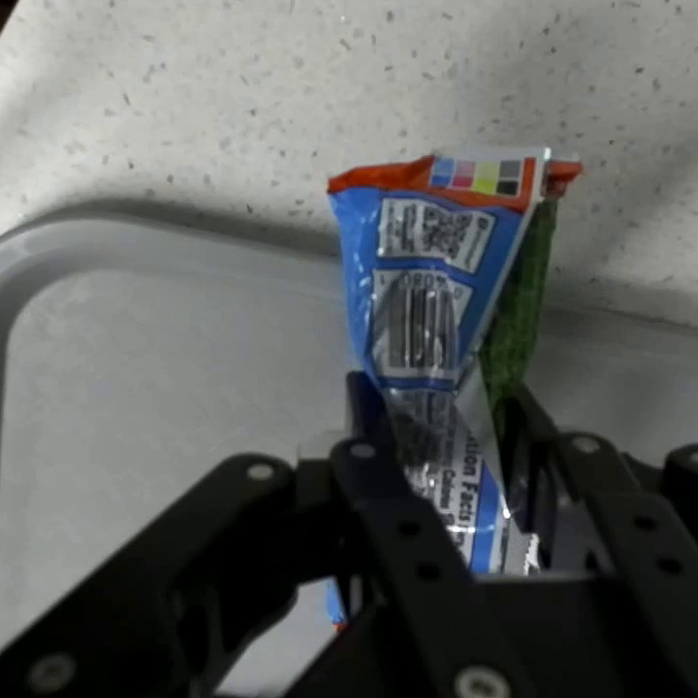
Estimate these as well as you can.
**When the white barcode label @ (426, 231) is moved to the grey tray @ (141, 355), does it go right or left in the photo?**
left

**To reach the white barcode label, which vertical direction in the picture must the grey tray @ (141, 355) travel?**
up

**Answer farther or closer: relative to the camera, which way must the grey tray @ (141, 355) move to reach the white barcode label?**
closer

**Estimate the width of the white barcode label: is it below 22 millimetres?**
Yes.

